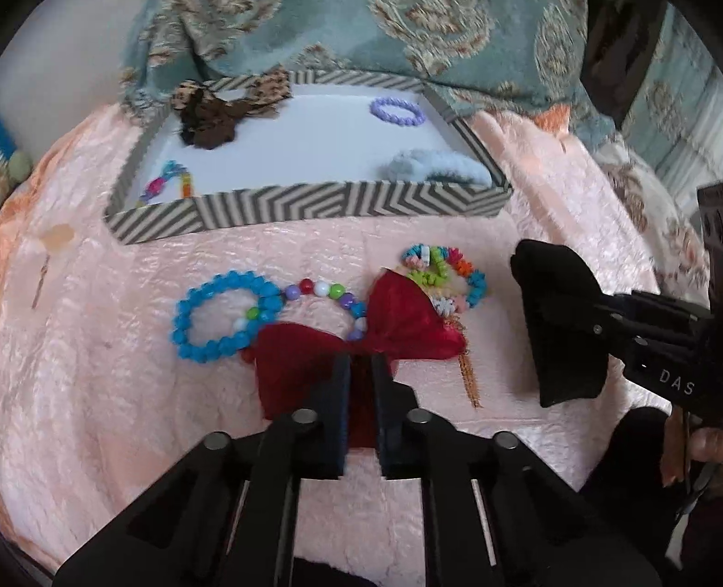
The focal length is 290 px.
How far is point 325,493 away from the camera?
114 millimetres

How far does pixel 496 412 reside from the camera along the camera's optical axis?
14.5 cm

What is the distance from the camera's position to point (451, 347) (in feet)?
0.50

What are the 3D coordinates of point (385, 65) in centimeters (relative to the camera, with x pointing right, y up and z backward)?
(3.6, 32.7, -31.2)

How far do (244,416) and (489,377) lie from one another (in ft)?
0.46

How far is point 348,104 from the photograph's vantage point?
29.3 cm

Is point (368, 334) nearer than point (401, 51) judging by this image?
Yes

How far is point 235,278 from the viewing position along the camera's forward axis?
0.16 metres

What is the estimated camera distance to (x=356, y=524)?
109 millimetres

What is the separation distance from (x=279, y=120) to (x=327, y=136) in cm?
6.3

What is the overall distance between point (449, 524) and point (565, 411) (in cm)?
16.3

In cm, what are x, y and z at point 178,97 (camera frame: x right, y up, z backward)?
(-20.6, 22.2, -21.5)

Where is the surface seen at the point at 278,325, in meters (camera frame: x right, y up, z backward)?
(-0.041, -0.016, -0.138)

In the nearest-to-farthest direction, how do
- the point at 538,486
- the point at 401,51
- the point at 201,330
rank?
the point at 538,486
the point at 201,330
the point at 401,51

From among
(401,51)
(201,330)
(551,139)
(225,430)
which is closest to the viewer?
(225,430)

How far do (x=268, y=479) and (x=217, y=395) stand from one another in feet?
0.31

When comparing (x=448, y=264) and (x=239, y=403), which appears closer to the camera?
(x=239, y=403)

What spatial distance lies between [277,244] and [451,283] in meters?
0.12

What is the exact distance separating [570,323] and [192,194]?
28.1 cm

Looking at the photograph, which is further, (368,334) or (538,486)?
(368,334)

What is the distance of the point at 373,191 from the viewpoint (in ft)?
0.60

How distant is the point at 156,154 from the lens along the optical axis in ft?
0.68

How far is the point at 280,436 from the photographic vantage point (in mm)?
68
